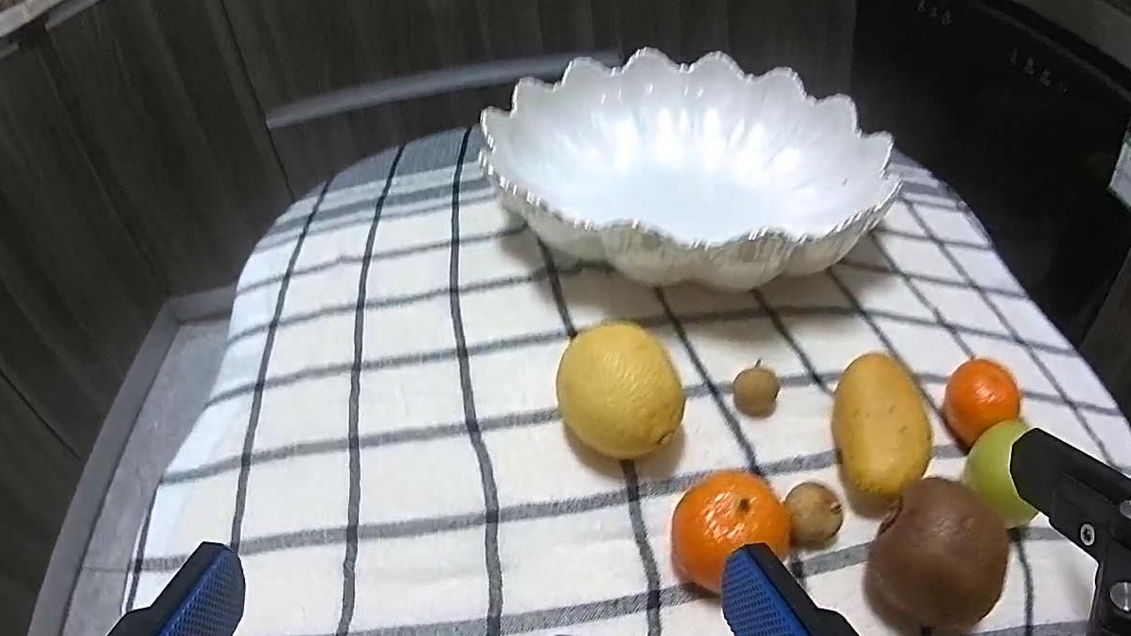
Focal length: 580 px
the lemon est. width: 51 mm.
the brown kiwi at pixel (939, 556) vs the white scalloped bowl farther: The white scalloped bowl.
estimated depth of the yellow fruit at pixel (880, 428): 209 mm.
